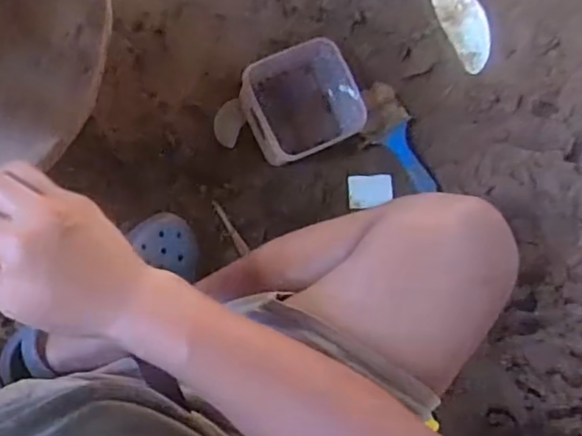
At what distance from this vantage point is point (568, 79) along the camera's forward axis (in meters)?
0.922

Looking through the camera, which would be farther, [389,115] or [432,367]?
[389,115]

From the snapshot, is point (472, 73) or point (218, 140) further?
point (472, 73)

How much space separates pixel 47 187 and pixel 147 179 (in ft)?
1.336

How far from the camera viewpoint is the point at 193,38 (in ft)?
2.638

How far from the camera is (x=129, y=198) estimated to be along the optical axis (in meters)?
0.787

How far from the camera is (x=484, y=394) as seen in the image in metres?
0.873

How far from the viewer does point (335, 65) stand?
77.0 cm

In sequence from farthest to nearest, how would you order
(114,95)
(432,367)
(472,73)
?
(472,73) > (114,95) > (432,367)

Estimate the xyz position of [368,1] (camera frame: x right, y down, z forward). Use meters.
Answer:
(0.106, -0.304, 0.848)

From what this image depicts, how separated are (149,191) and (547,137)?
0.563 m

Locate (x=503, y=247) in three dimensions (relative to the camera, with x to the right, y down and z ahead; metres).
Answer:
(0.184, 0.026, 0.534)

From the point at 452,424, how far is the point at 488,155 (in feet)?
1.329

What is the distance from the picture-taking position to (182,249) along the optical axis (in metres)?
0.731

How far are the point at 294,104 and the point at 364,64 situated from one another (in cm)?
12.9

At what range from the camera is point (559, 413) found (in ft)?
2.629

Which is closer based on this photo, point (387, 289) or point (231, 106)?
point (387, 289)

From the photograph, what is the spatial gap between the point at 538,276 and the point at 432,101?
28.5cm

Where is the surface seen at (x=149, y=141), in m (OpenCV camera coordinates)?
(-0.194, -0.104, 0.785)

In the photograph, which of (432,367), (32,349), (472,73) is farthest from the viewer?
(472,73)

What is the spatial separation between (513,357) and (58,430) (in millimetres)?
639

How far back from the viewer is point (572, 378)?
77.1 cm

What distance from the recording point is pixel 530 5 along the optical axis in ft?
3.119
